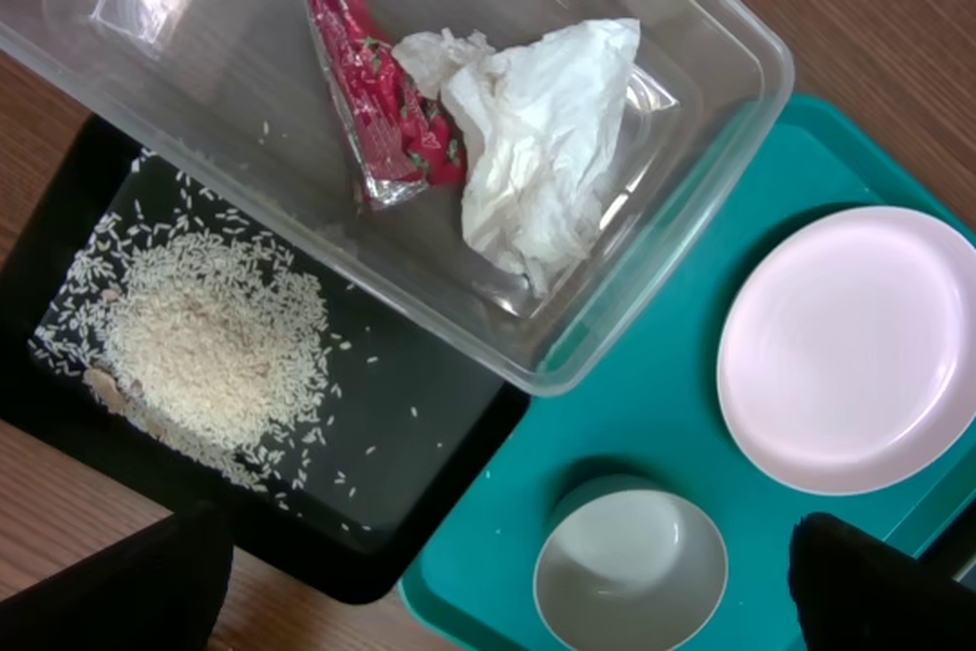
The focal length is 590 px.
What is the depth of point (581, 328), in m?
0.334
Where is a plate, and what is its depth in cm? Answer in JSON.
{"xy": [863, 326], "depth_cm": 38.1}
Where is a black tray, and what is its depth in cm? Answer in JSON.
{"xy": [11, 387], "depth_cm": 34.4}
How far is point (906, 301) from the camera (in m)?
0.379
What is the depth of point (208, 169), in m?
0.247
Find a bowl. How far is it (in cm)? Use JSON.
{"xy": [633, 557], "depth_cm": 40.7}
